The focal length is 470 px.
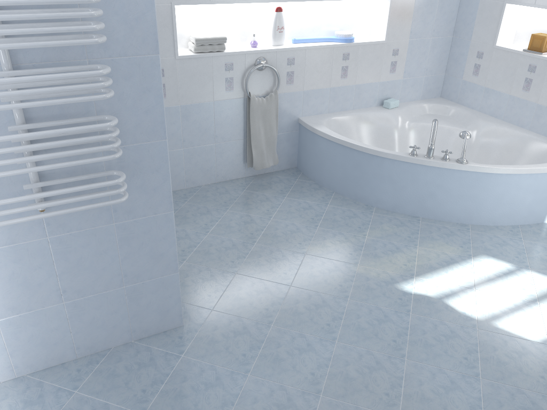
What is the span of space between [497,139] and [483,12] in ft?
3.49

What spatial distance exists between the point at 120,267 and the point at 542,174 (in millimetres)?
2740

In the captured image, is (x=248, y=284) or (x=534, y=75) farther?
(x=534, y=75)

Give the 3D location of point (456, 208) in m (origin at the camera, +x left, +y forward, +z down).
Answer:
(-1.28, 3.30, 0.02)

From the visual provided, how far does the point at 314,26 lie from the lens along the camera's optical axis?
3.78 metres

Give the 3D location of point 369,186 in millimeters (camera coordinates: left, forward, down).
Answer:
(-702, 3470, -135)

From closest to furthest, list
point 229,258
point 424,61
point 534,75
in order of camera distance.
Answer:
point 229,258, point 534,75, point 424,61

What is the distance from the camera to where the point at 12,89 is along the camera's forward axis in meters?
1.55

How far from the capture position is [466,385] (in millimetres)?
2116

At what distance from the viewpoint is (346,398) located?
204cm

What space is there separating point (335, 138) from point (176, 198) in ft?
4.17

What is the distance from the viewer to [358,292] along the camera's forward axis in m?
2.66

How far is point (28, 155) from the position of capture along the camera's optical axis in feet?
5.45

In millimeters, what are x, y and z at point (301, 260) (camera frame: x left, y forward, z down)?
(-172, 2907, 339)

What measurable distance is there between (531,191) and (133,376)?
9.06 ft

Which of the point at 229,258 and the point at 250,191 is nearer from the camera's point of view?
the point at 229,258

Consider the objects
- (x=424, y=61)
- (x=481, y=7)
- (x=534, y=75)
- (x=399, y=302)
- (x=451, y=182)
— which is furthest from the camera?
(x=424, y=61)

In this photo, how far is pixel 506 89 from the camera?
12.6ft

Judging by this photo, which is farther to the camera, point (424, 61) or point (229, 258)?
point (424, 61)

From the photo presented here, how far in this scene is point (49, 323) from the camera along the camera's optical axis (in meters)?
2.04

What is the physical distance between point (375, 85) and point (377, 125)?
34 cm

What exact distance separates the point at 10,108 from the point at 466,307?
2.32m

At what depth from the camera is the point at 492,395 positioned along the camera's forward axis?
81.6 inches
